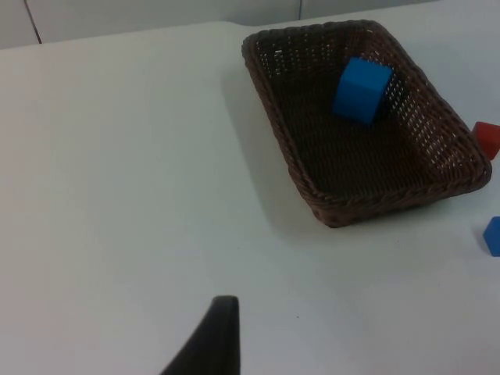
**If this photo were printed as a transparency, would the basket at (419, 156) appear on the right or left when viewed face-down?**
left

**If the arm must approach the small blue cube at (363, 82) from the side without crossing over the red block at (487, 133) in the image, should it come from the right or left?**
left

**If a scanner bar swept this photo starting at its right side, which would it pass over later, the red block at (487, 133) or the small blue cube at (363, 82)?**
the small blue cube

**If this photo were printed and then turned round through a half circle, which side would the basket at (419, 156) be on, right or left?**
left

